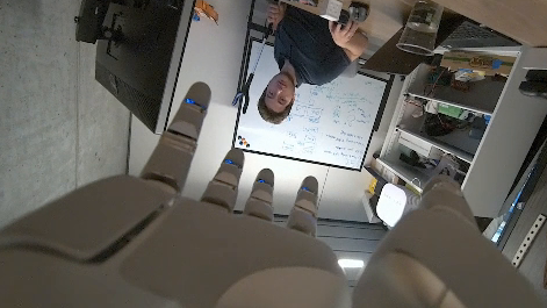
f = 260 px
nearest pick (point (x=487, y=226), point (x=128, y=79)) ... point (x=128, y=79)
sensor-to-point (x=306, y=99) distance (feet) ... 7
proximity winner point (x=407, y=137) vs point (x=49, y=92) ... point (x=49, y=92)
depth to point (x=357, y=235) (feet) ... 8
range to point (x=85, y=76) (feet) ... 5
